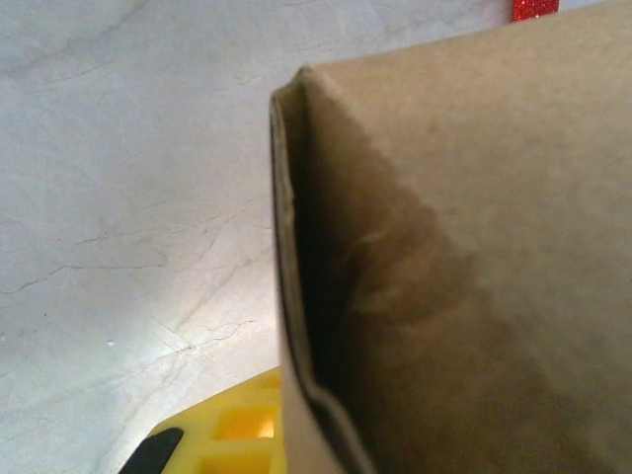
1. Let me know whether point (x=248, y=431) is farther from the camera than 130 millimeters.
no
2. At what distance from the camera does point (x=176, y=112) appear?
That's 26.1 centimeters.
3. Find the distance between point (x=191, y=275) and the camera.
Looks like 28.3 centimeters.
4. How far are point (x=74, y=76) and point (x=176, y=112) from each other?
Somewhere around 6.1 centimeters.
